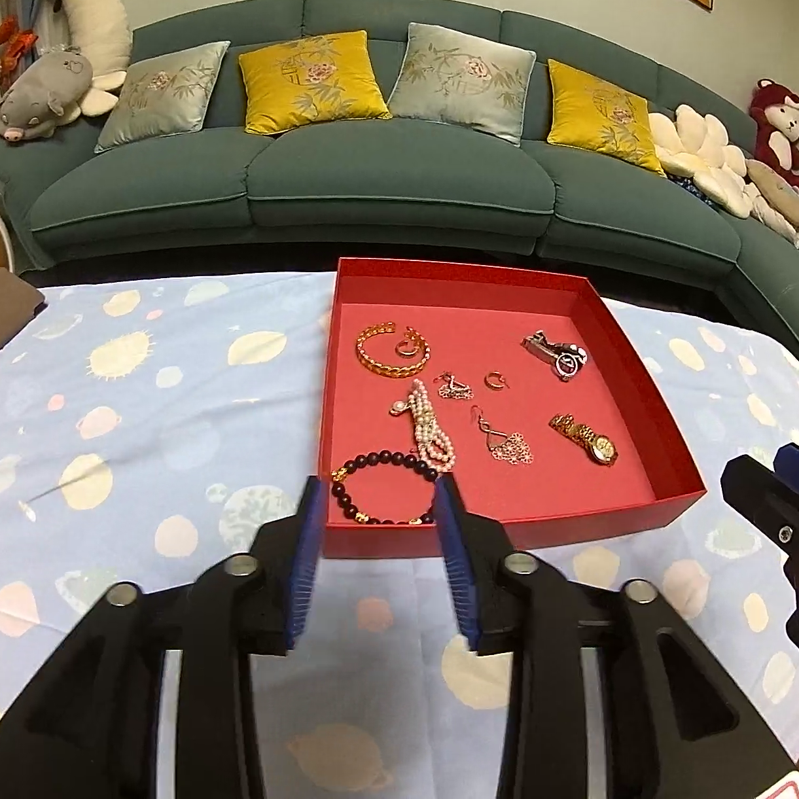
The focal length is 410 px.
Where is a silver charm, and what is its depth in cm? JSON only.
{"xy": [455, 385], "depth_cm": 30.8}
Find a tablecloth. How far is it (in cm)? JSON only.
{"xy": [116, 445], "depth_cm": 24.8}
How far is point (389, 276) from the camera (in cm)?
34.8
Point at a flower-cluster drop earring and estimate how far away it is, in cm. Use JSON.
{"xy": [502, 442], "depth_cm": 27.3}
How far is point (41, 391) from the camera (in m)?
0.28
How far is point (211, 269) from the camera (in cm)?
113.4
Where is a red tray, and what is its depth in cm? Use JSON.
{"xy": [553, 499], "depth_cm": 24.3}
